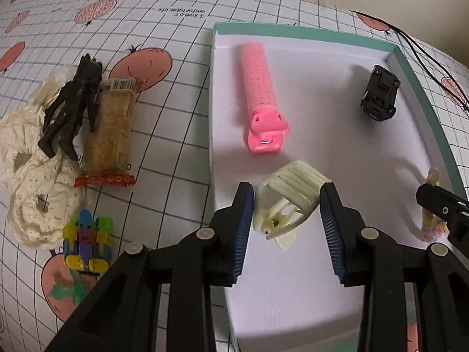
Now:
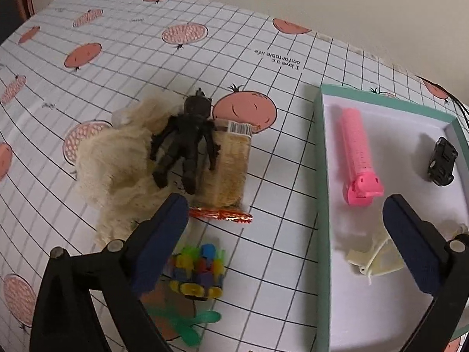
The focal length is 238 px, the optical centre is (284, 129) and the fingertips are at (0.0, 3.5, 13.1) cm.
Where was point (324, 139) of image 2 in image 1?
[213, 79]
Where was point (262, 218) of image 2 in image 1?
[151, 179]
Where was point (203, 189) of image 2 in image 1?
[89, 154]
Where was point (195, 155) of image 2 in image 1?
[78, 119]
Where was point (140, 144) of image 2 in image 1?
[34, 121]
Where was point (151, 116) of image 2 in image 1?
[49, 92]
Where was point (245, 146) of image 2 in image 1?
[126, 101]
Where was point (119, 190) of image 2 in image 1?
[18, 168]
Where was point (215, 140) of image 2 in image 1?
[97, 100]
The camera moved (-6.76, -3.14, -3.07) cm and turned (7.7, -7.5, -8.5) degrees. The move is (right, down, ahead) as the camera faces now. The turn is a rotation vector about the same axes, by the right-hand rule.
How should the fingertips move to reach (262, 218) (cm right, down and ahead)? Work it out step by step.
In image 1: (151, 179)
Lens distortion: too large to triangulate
Depth ≈ 19.6 cm
Right of the camera ≈ -1.9 cm
Down from the camera ≈ 7.7 cm
From the fingertips = (right, down, depth) - fingertips = (-1.9, 7.7, 19.6) - (0.0, 3.5, 13.1) = (-1.9, 4.2, 6.5) cm
Would closing now pinch that exact spot? no
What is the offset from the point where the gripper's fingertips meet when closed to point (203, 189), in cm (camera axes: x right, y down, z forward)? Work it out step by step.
In image 1: (89, 154)
Lens distortion: too large to triangulate
Depth ≈ 17.7 cm
Right of the camera ≈ -6.4 cm
Down from the camera ≈ 4.7 cm
From the fingertips = (right, down, depth) - fingertips = (-6.4, 4.7, 17.7) - (0.0, 3.5, 13.1) = (-6.4, 1.2, 4.6) cm
Would closing now pinch that exact spot? no
